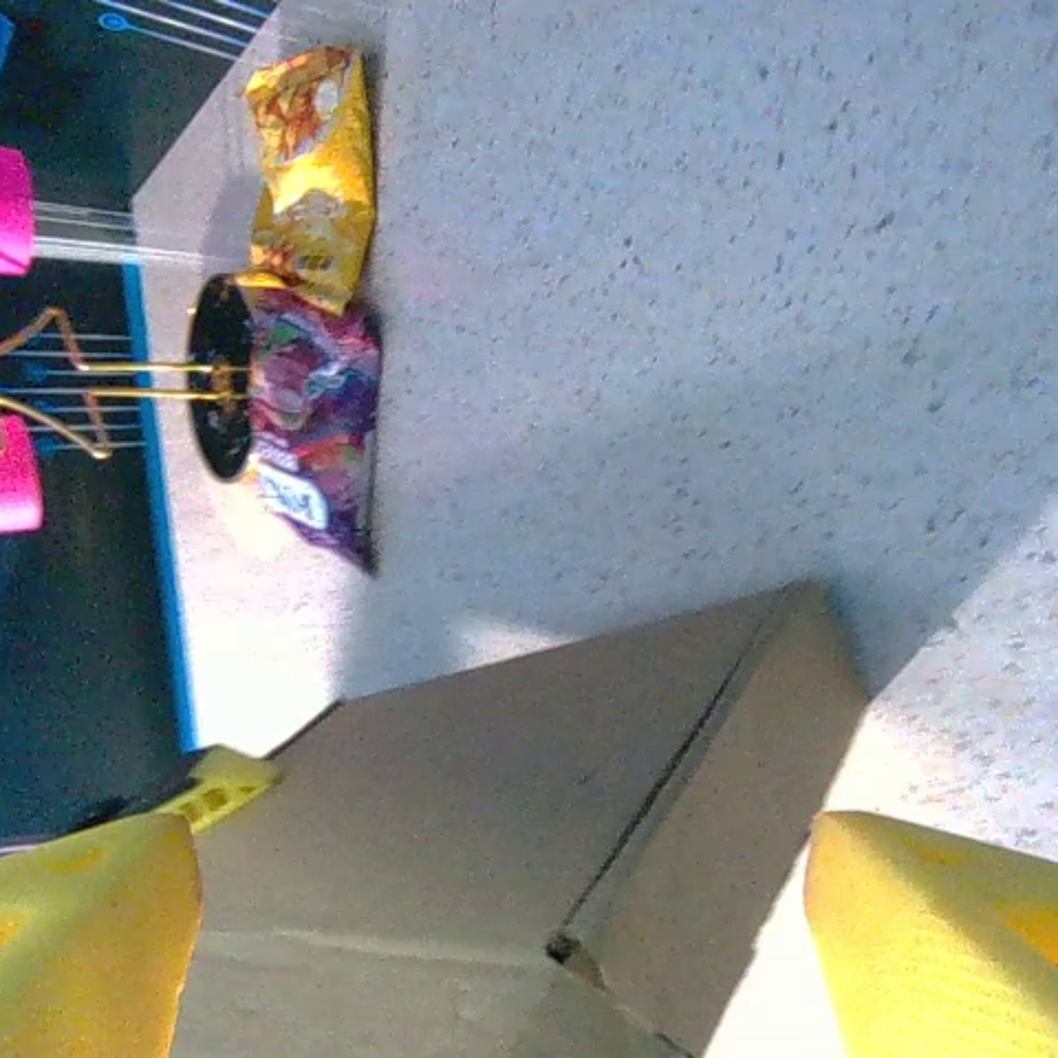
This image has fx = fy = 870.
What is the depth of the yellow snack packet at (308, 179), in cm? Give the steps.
True size ≈ 13.9 cm
Opposite edges: (308, 300), (310, 51)
Apparent size = √((310 - 308)² + (300 - 51)²) = 249 px
Depth = focal length · true size / apparent size = 870 · 13.9 / 249 = 48.6 cm
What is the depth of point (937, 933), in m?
0.068
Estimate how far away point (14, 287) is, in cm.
82.8
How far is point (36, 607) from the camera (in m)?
0.820
